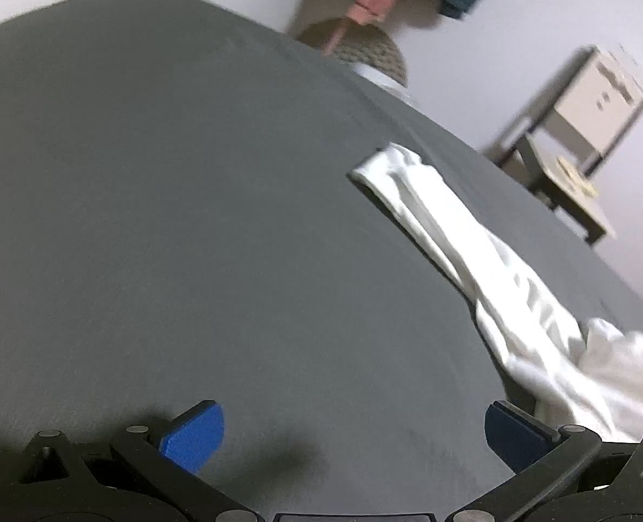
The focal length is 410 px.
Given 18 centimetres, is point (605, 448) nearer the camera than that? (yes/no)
yes
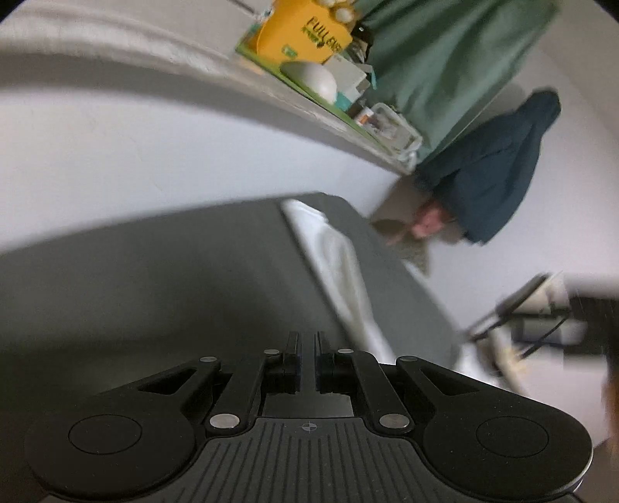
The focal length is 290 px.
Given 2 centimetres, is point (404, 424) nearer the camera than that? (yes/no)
no
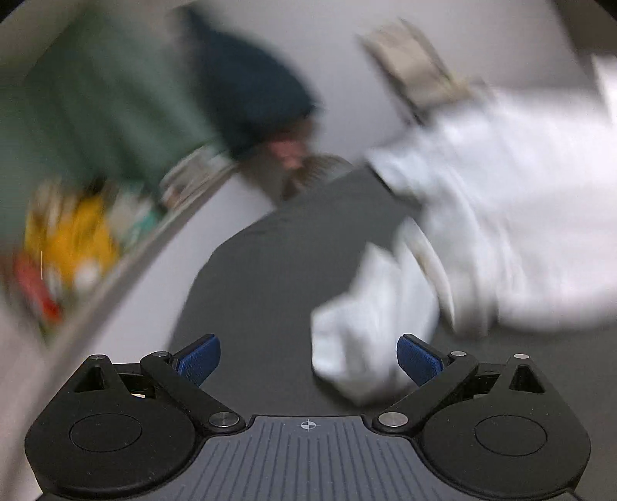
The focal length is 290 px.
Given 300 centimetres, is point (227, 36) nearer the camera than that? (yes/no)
yes
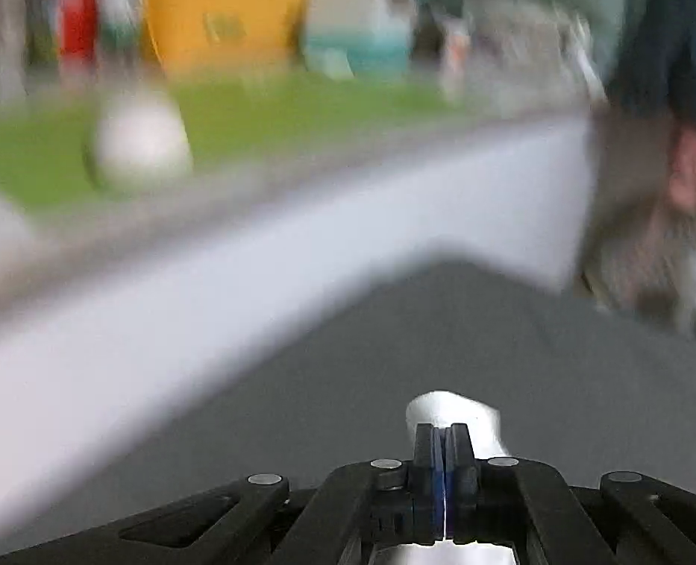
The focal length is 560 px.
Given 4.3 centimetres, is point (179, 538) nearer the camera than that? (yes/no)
no
